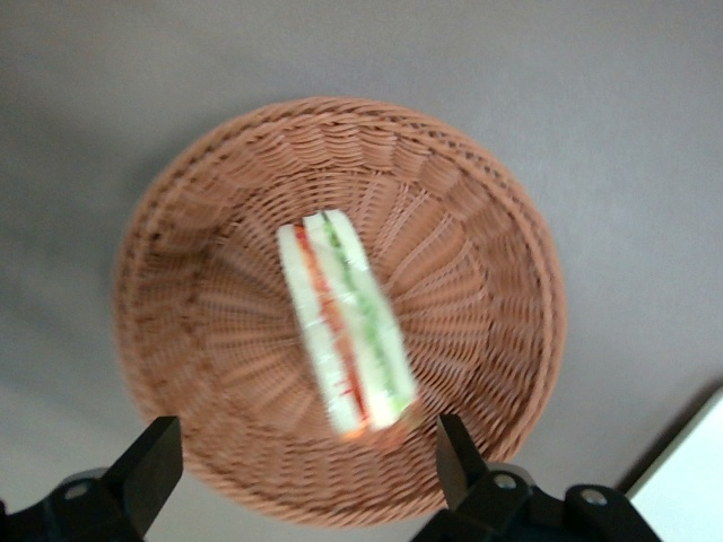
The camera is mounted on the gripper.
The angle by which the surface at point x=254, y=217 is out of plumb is 88 deg.
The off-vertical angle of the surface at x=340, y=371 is 43 deg.
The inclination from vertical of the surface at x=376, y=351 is 33 deg.
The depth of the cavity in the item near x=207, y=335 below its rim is 42 mm.
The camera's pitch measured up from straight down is 14 deg.
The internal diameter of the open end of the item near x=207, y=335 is 271 mm.
